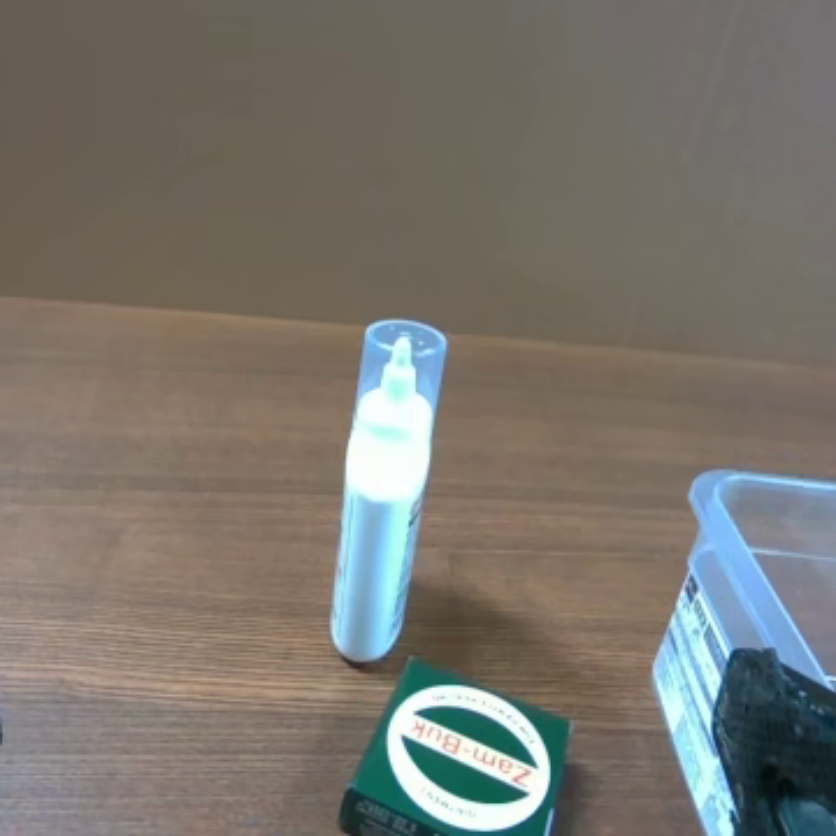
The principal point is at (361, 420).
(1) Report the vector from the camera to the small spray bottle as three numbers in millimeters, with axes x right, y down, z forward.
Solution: 15, -18, 271
